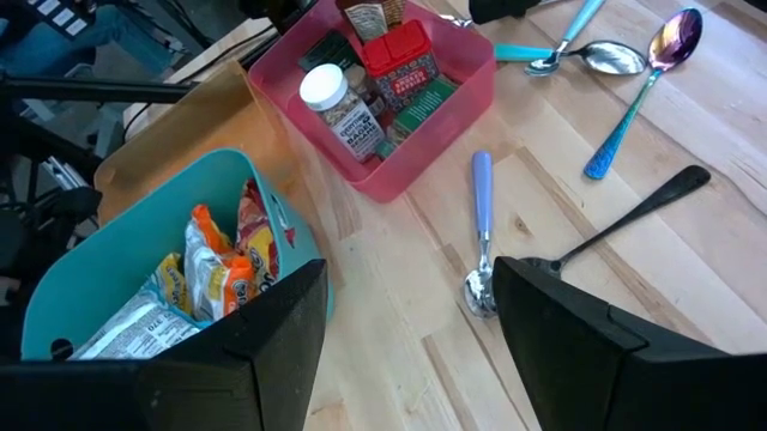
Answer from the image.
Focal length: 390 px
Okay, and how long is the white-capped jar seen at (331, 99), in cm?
9.8
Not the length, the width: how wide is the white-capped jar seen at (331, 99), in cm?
3.9
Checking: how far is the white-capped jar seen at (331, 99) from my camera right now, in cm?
35.0
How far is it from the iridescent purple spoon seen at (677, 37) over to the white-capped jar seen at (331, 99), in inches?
12.3
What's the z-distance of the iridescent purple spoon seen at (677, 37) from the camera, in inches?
13.4
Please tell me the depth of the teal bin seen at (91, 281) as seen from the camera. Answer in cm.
40.7
